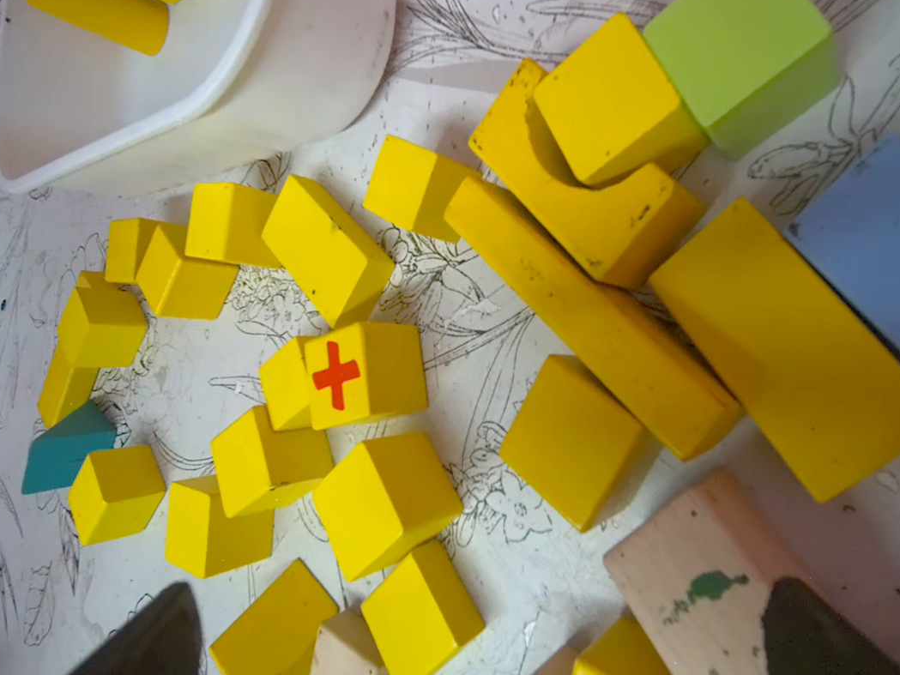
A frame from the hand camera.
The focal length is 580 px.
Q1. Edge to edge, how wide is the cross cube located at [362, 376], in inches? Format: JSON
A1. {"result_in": 1.5}

